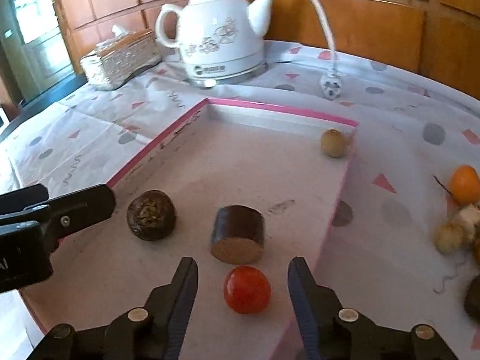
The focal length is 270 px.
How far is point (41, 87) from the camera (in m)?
2.871
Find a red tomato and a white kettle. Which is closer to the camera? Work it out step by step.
Red tomato: pixel (246, 286), depth ≈ 14.7 cm
White kettle: pixel (220, 29), depth ≈ 35.3 cm
Depths: 14.7 < 35.3
Answer: red tomato
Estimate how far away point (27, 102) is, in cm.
281.2
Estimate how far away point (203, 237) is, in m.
0.203
